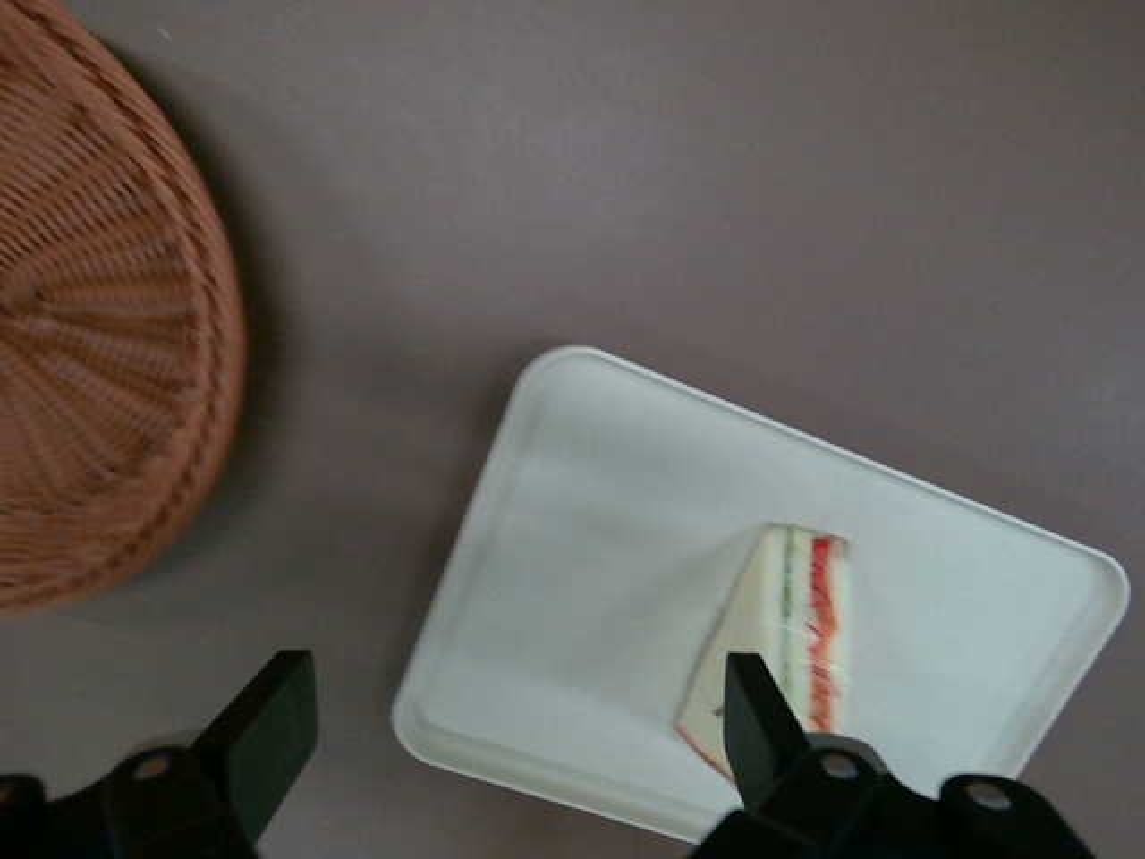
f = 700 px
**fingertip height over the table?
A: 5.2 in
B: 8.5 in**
B

